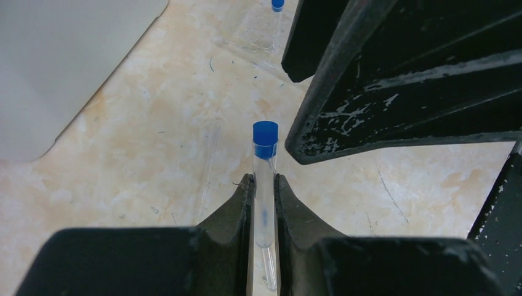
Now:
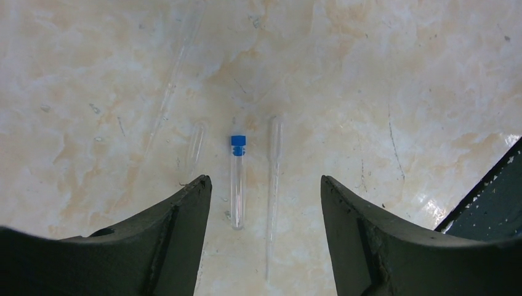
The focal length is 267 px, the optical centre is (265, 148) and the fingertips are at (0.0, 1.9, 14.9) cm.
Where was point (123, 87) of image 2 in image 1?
[173, 190]
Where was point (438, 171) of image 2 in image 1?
[437, 210]
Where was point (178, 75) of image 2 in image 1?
[210, 174]
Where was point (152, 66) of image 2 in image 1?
[192, 171]
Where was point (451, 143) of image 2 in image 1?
[440, 184]
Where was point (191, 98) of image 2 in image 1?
[222, 190]
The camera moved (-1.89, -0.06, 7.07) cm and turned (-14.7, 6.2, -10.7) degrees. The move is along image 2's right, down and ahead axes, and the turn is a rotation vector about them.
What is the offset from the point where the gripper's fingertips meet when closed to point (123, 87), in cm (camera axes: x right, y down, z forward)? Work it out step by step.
Same point in image 1: (173, 190)
Lens distortion: small, but the shift is too small to rely on once the turn is undone
Depth: about 22.2 cm
Right of the camera = (x - centre x) * depth / focal length = (123 - 265) * 22.2 / 267 = -11.8 cm
Down from the camera = (y - centre y) * depth / focal length = (87 - 148) * 22.2 / 267 = -5.1 cm
Offset = (right, down, depth) - fingertips = (-11.8, -5.1, 22.2) - (0.0, 1.9, 14.9) = (-11.8, -7.0, 7.3) cm
Between the fingers? no
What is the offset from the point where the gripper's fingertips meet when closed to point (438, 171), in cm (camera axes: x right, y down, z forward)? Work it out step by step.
Same point in image 1: (437, 210)
Lens distortion: small
Corrected for the turn = (437, 210) rotated by (14.7, -6.2, 10.7) degrees = (386, 164)
Disparity in x = 386 - 438 = -52 px
Pixels from centre = 386 - 265 = 121 px
Depth = (focal length * move right - pixels from centre * move ahead) / disparity = (267 * (-1.89) - 121 * 7.07) / (-52) = (-504.63 - 855.47) / (-52) = -1360.1 / (-52) = 26.2 cm
Right of the camera: about 17.2 cm
Down from the camera: about 2.3 cm
Offset = (right, down, depth) - fingertips = (17.2, 2.3, 26.2) - (0.0, 1.9, 14.9) = (17.2, 0.4, 11.3) cm
Between the fingers? no
